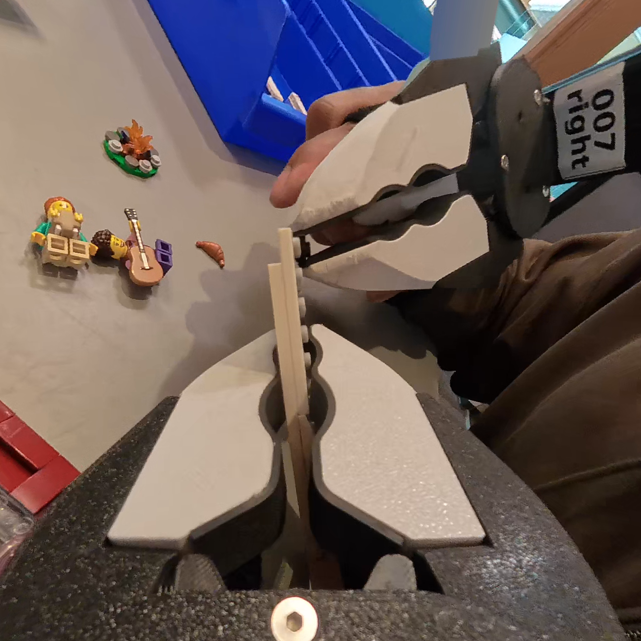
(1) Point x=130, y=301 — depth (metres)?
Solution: about 0.19 metres
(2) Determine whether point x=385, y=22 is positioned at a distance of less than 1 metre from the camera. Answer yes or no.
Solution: yes
